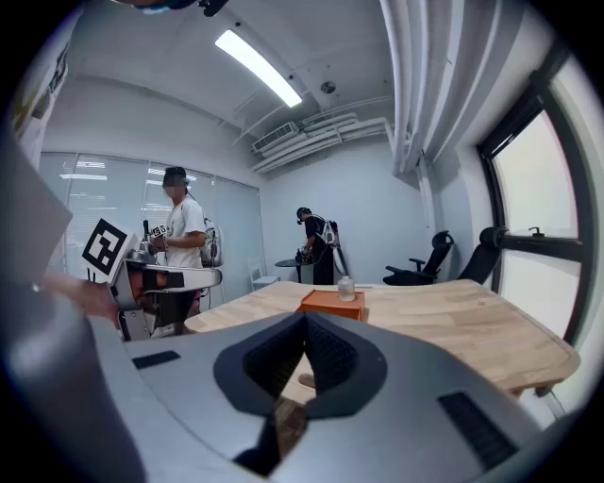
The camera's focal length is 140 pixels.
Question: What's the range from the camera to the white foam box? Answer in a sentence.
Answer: There isn't a white foam box in this view.

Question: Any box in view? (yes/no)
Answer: yes

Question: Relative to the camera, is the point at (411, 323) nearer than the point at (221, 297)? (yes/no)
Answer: yes

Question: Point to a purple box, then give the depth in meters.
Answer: I don't see the purple box anywhere in the frame.

